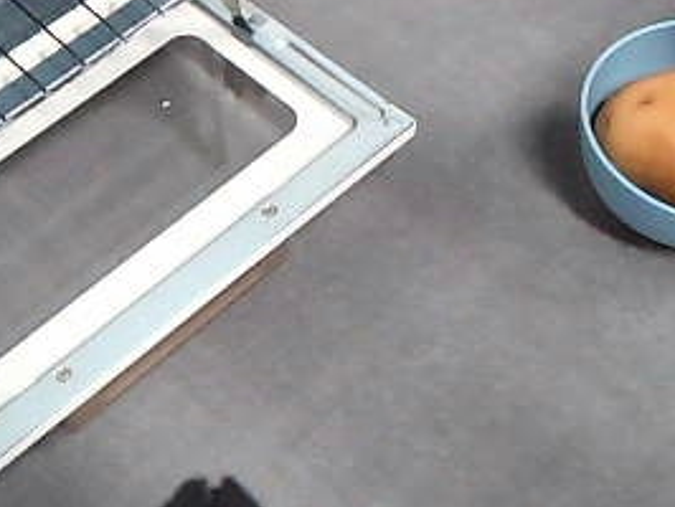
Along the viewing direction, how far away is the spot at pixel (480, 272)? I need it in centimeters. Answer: ~57.1 cm
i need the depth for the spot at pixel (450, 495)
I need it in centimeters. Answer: ~50.9 cm
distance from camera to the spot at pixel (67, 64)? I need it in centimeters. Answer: ~57.4 cm
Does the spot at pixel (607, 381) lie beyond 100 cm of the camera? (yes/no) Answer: No
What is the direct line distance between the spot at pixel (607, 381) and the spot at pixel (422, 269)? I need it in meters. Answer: ~0.100 m
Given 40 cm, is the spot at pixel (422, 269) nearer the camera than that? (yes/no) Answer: No
